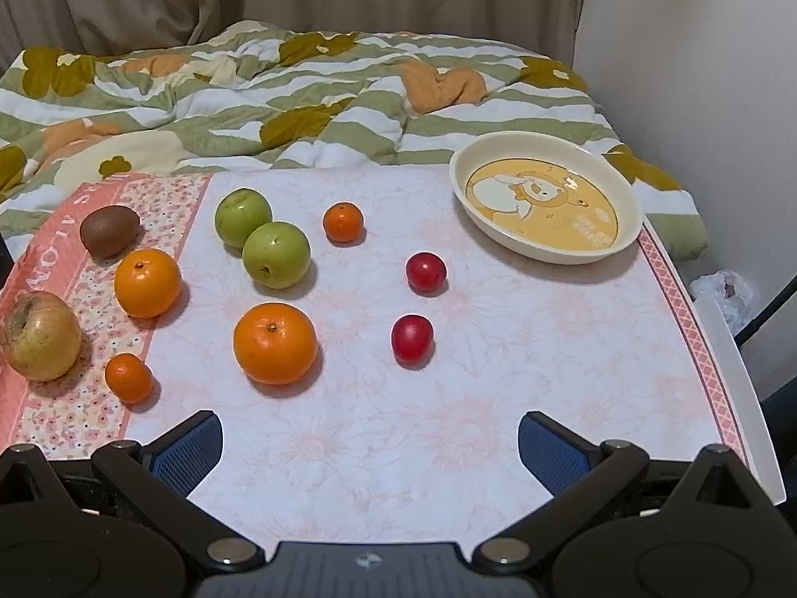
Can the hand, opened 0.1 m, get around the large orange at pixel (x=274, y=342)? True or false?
True
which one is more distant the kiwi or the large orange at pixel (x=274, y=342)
kiwi
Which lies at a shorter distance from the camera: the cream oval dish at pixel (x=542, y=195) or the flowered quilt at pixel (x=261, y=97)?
cream oval dish
